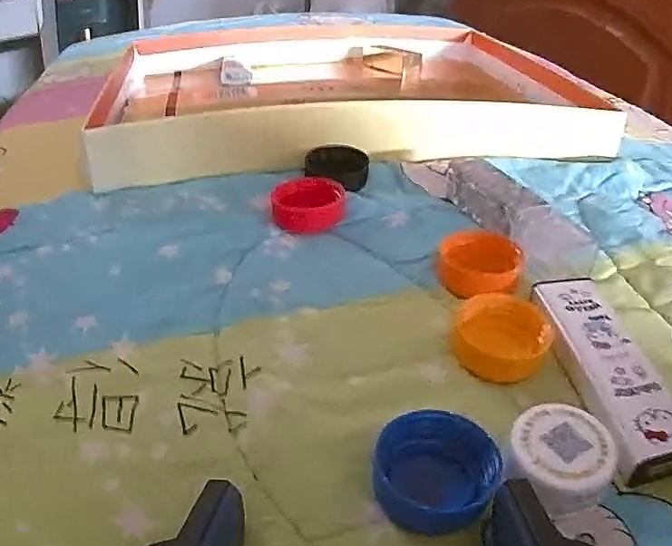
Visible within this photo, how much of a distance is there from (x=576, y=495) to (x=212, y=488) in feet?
0.273

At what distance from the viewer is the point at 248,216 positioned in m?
0.234

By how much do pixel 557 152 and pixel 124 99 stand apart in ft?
0.916

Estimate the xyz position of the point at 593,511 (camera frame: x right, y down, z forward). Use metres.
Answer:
(0.065, 0.059, 0.120)

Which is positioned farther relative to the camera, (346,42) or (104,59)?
(104,59)

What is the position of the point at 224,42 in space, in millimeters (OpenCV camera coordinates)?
(-94, -195, 433)

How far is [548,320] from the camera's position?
0.166 m

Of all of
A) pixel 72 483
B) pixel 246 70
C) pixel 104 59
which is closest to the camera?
pixel 72 483

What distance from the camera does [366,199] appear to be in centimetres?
24.5

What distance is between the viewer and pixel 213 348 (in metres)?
0.166

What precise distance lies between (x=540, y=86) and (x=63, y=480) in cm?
38.6

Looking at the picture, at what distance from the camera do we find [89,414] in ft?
0.462

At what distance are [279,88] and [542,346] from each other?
0.272 meters

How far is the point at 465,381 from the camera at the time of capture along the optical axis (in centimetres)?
15.8

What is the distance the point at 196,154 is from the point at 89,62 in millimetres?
371

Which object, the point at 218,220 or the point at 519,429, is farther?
the point at 218,220

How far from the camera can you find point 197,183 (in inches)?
10.16

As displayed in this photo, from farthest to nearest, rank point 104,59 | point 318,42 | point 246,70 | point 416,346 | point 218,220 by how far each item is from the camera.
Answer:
point 104,59 > point 318,42 > point 246,70 > point 218,220 > point 416,346

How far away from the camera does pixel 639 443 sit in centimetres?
12.5

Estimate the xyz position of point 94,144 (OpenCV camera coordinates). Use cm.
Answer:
(-11.2, -6.2, 23.8)

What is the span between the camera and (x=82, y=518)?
4.49 inches

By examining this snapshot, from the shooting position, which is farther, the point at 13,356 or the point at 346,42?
the point at 346,42

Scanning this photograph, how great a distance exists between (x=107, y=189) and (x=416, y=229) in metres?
0.148
